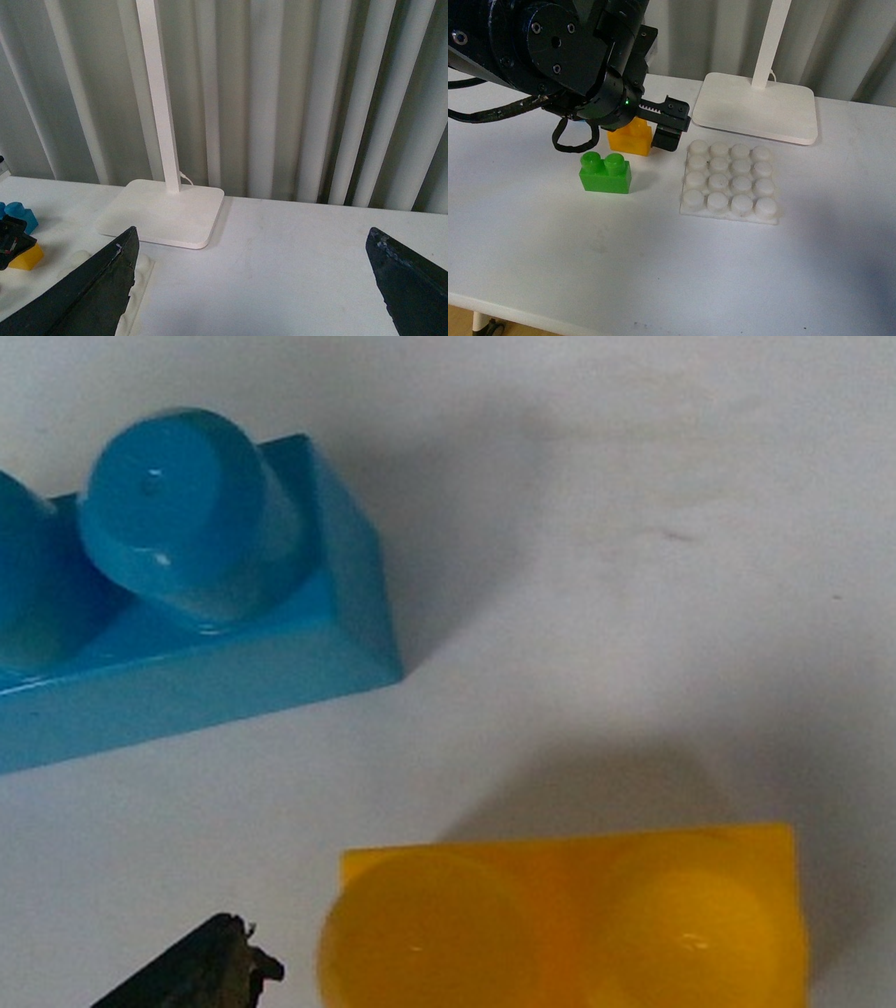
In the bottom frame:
gripper translation to the blue three-stud brick near column 73, row 607 - left by 8 cm / up by 2 cm / forward by 5 cm
